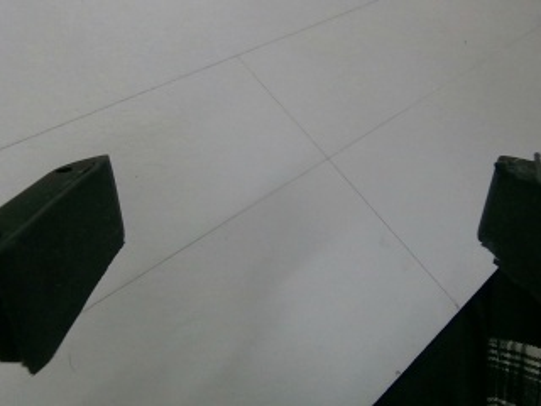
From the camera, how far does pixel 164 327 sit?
161 mm

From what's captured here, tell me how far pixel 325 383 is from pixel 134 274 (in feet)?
0.325

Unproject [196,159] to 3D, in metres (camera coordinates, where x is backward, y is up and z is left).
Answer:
(-0.201, 0.023, 0.040)

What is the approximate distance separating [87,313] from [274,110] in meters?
0.148

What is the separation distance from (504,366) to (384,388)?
0.218ft

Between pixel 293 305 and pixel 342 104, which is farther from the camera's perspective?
pixel 342 104

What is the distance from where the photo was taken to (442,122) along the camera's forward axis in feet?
0.811

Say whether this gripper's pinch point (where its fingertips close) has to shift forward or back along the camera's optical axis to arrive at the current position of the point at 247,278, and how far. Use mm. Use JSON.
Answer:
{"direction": "forward", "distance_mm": 69}

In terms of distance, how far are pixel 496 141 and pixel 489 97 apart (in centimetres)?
4.1

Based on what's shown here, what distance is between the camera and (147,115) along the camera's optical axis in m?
0.208

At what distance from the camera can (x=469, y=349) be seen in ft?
0.597

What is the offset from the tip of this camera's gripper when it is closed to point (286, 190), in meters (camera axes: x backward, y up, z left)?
(-0.095, 0.002, -0.002)

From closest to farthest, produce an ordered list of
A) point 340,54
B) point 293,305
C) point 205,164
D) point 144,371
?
point 144,371 < point 293,305 < point 205,164 < point 340,54

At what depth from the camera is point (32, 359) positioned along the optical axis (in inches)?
2.46

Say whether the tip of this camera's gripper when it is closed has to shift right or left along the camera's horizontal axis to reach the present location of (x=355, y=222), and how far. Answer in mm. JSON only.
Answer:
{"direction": "right", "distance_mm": 40}

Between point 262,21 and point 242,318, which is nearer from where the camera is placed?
point 242,318

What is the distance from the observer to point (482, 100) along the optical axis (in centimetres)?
26.5

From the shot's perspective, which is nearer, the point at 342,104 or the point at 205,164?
the point at 205,164

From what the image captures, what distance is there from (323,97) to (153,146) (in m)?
0.112

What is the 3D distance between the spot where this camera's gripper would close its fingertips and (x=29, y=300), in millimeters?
69

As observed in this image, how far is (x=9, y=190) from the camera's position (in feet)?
0.575

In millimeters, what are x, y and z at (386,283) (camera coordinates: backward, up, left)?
(-189, -42, -60)

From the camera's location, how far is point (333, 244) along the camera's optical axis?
0.635ft

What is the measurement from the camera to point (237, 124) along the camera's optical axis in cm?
21.6

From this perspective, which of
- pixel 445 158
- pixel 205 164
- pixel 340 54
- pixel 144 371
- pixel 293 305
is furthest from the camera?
pixel 340 54

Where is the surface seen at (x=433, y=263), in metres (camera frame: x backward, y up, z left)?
(-0.199, -0.033, -0.090)

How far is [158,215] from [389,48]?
8.22 inches
